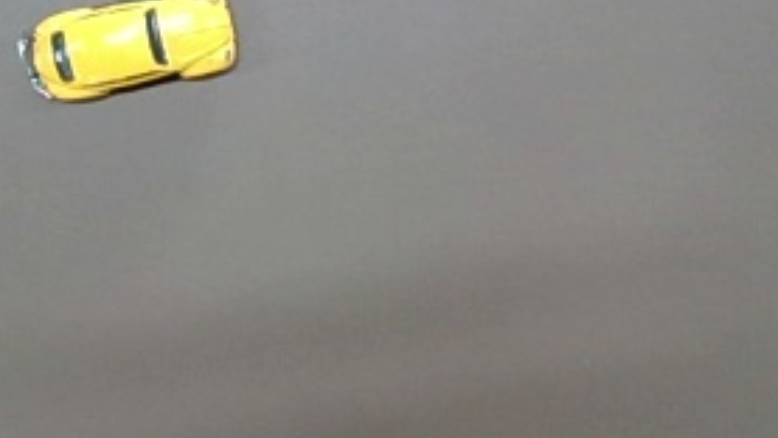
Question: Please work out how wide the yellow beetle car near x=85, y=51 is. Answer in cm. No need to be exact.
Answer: around 4 cm

